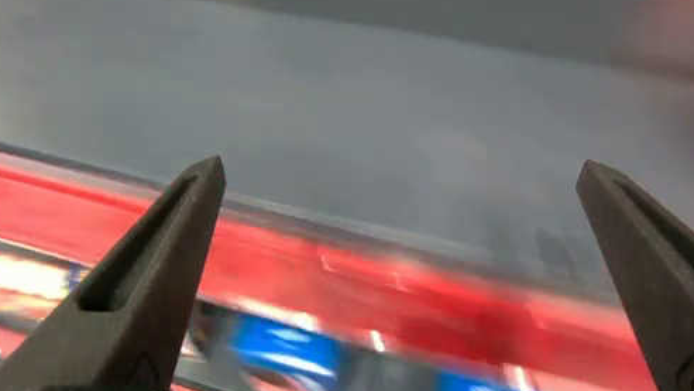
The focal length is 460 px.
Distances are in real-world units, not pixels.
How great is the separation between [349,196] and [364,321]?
0.055m

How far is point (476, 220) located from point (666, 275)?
0.359 feet

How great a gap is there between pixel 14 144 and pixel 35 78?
0.168 feet

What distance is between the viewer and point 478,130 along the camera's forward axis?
22.5 centimetres

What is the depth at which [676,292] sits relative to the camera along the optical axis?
8.0 centimetres

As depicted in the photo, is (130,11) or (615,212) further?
(130,11)

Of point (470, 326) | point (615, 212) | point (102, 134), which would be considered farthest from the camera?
point (102, 134)

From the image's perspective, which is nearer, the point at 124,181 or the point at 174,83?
the point at 124,181

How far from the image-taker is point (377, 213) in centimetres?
19.6

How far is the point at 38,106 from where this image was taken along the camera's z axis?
24.1 centimetres

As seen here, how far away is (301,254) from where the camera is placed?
0.193m

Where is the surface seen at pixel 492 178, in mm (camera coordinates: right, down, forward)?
(66, -8, 206)

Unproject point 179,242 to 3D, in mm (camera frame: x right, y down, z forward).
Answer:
(-34, 10, 97)

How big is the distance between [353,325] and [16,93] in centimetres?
21.0

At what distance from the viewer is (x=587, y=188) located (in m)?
0.117

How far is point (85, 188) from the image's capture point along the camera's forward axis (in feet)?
0.696

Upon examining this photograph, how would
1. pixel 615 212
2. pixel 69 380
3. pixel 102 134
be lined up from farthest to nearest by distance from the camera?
1. pixel 102 134
2. pixel 615 212
3. pixel 69 380

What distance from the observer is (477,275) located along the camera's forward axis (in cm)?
18.0

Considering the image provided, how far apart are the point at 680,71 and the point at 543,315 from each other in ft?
0.581

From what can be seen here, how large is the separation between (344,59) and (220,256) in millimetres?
129

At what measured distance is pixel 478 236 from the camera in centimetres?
18.8

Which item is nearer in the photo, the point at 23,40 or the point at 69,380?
the point at 69,380

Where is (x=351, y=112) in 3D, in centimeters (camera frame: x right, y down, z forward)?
(0.3, -4.2, 23.5)
